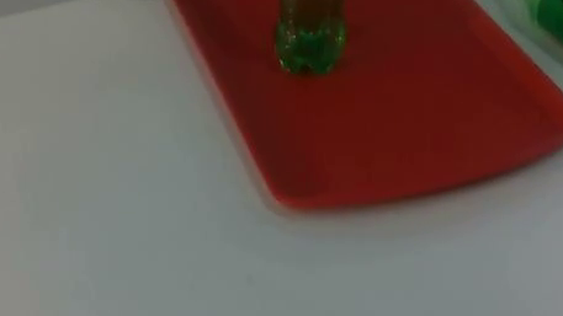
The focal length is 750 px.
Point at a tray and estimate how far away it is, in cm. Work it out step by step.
Pixel: (435, 103)
Opposite edges: (216, 82), (551, 82)
Span in the image = 551 - 216 = 335 px
True span ≈ 27.3 cm
Distance = focal length * true span / span in the image = 750 * 27.3 / 335 = 61.1 cm
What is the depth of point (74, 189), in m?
0.56
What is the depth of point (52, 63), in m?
0.66
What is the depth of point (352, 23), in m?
0.69
